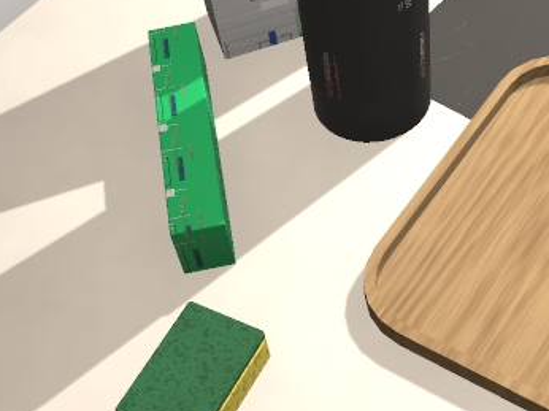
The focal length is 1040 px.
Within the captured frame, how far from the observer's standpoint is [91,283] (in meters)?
0.710

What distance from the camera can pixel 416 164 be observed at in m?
0.735

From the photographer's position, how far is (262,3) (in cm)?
79.6

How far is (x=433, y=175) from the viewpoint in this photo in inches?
27.83

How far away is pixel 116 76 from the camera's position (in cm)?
83.2

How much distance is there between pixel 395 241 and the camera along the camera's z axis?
683 millimetres

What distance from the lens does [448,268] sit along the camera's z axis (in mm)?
672

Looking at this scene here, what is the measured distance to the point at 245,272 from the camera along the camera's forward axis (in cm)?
69.8
